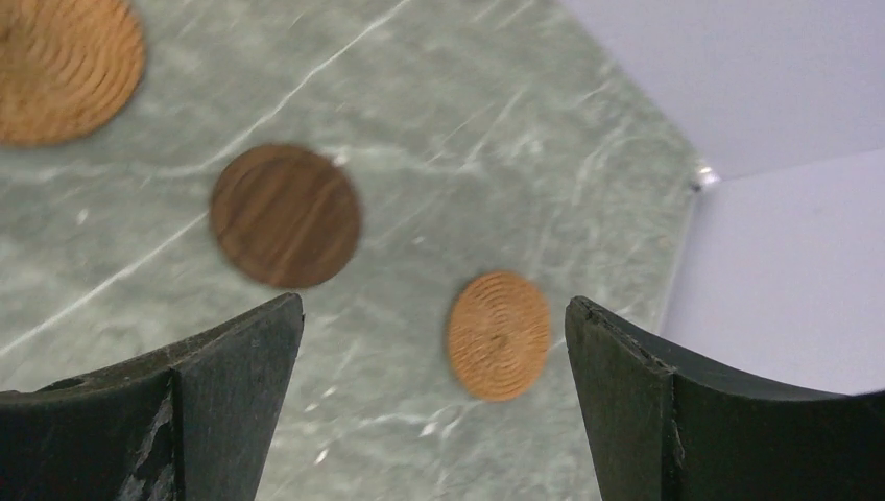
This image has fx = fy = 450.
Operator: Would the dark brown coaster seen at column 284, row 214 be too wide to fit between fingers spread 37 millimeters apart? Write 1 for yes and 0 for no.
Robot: 1
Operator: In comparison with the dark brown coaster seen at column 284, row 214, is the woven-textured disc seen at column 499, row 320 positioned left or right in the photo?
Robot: right
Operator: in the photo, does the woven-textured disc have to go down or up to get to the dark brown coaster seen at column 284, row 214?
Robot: up
